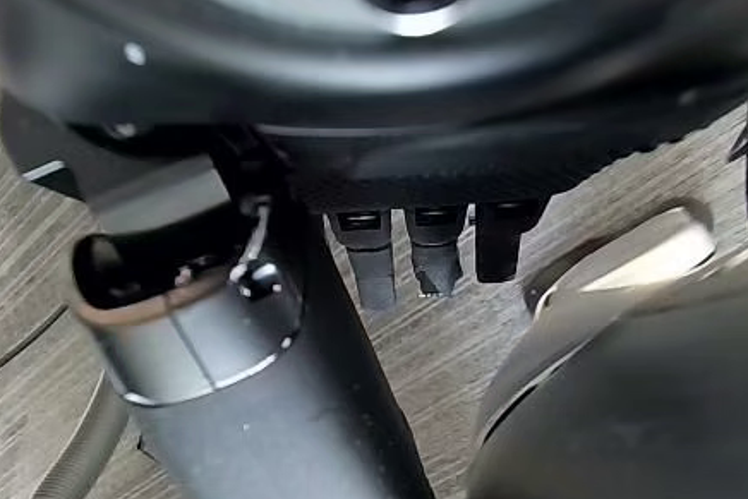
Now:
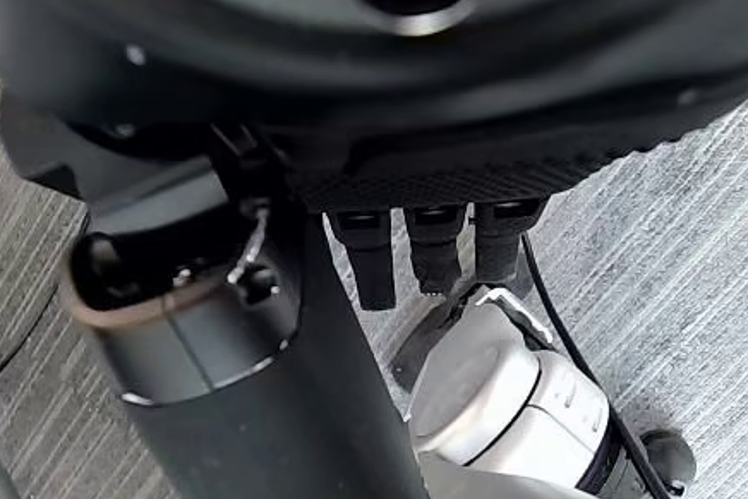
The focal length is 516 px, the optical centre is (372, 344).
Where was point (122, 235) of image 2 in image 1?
on the gripper
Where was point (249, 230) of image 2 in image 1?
on the gripper
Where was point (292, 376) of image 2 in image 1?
on the gripper
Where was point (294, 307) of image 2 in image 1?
on the gripper
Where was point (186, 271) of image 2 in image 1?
on the gripper
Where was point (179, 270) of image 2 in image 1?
on the gripper
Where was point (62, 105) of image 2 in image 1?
on the gripper
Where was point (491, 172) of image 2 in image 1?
on the gripper
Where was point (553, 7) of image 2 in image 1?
on the gripper
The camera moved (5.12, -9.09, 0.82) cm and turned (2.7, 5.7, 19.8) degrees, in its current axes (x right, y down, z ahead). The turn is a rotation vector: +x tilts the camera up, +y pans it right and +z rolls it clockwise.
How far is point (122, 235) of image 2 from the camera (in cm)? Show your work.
Same point in image 1: it moves with the camera, so can't triangulate
Estimated depth ≈ 6.1 cm
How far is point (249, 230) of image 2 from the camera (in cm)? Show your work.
Same point in image 1: it moves with the camera, so can't triangulate
Estimated depth ≈ 6.2 cm
